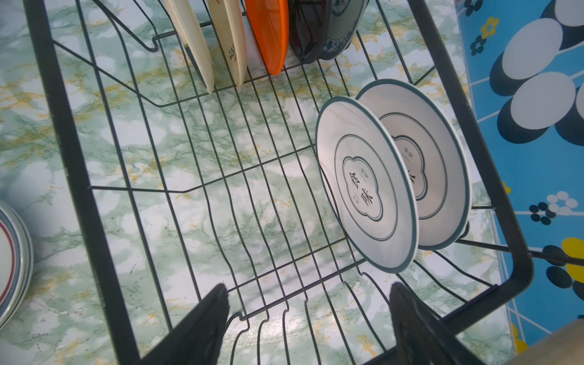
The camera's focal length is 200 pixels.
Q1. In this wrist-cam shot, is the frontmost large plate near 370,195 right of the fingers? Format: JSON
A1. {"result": true}

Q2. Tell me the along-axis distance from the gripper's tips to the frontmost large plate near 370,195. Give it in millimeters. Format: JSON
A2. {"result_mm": 113}

